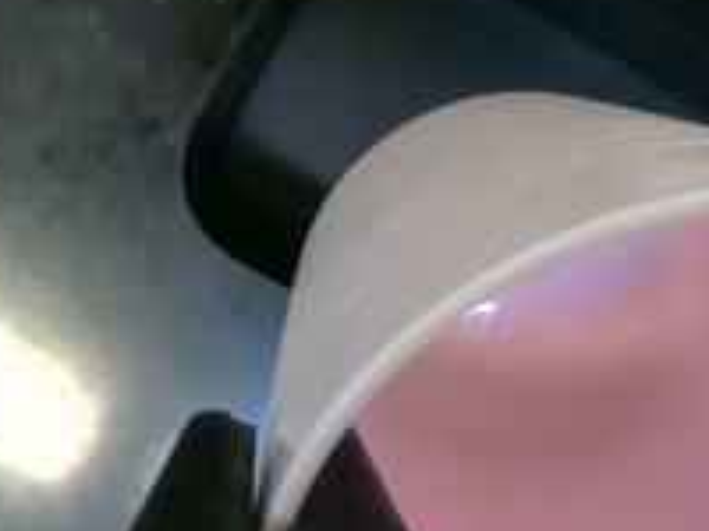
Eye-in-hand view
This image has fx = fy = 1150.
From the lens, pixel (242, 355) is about 27.4 centimetres away.
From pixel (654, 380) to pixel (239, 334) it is 12.8 centimetres.
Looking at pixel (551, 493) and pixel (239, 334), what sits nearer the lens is pixel (551, 493).
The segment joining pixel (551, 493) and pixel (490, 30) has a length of 13.6 centimetres.
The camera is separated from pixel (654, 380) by 16.5 centimetres.
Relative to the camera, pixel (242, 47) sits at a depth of 26.1 centimetres.
